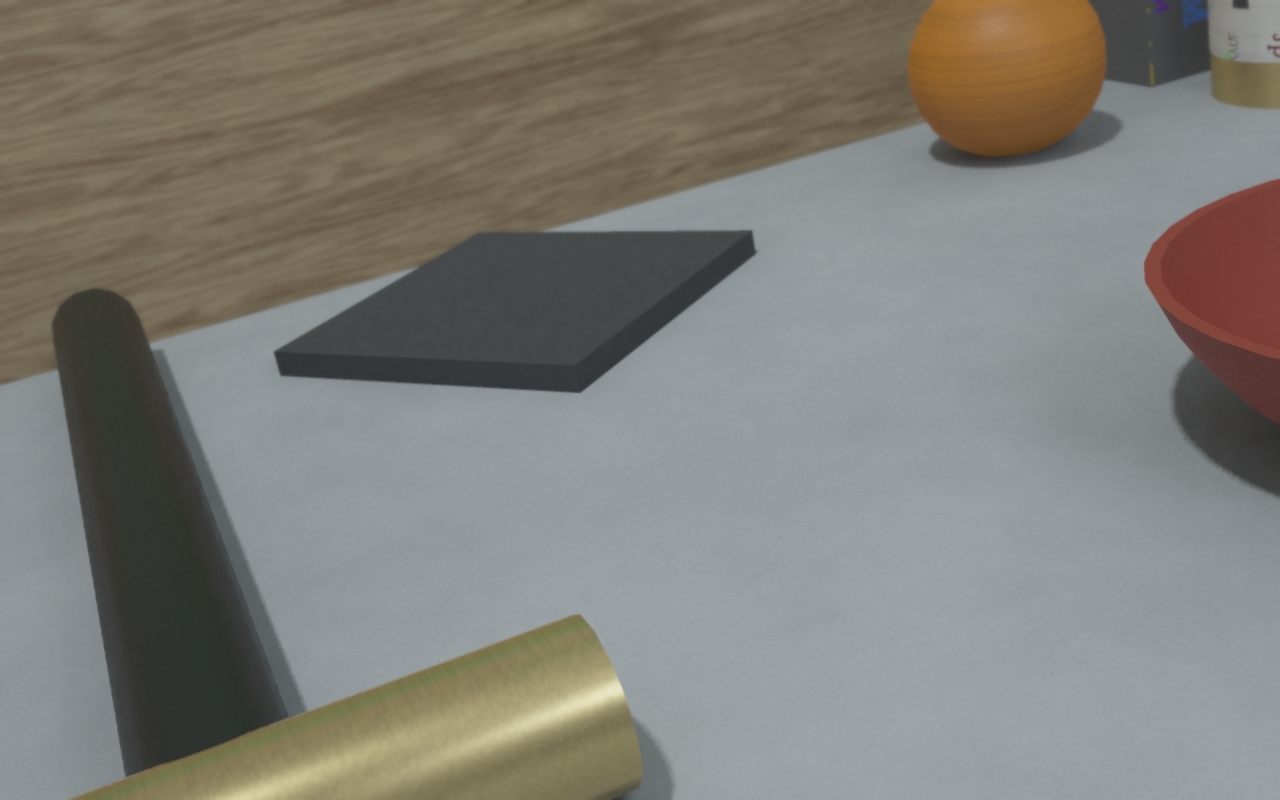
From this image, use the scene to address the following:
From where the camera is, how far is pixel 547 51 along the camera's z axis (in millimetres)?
852

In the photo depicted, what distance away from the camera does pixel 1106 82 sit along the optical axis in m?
0.56

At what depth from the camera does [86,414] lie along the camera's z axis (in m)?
0.35

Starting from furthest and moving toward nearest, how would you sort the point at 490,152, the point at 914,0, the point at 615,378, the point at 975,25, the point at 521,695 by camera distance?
the point at 914,0 → the point at 490,152 → the point at 975,25 → the point at 615,378 → the point at 521,695

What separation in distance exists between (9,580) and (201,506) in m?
0.06

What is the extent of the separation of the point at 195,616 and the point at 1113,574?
0.15 m

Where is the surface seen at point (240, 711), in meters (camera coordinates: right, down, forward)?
(-0.057, 0.044, 0.220)

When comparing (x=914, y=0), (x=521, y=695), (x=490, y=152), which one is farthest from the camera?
(x=914, y=0)

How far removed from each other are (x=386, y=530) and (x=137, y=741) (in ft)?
0.35

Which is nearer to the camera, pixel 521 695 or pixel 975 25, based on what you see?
pixel 521 695

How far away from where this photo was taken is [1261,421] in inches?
11.75

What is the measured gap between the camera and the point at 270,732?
0.21 meters

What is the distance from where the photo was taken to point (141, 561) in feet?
0.88

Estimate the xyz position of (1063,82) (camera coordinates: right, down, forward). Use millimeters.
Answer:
(128, -96, 467)

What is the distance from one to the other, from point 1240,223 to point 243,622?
21.1 cm

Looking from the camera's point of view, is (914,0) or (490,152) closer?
(490,152)

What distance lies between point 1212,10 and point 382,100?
1.500 ft

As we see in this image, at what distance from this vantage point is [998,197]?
46.0 centimetres

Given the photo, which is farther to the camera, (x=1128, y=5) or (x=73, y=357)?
(x=1128, y=5)

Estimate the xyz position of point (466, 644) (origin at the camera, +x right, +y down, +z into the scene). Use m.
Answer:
(-0.031, 0.043, 0.274)

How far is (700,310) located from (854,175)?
4.75 inches

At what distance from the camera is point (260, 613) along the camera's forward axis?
0.30 metres

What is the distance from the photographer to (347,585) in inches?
11.93
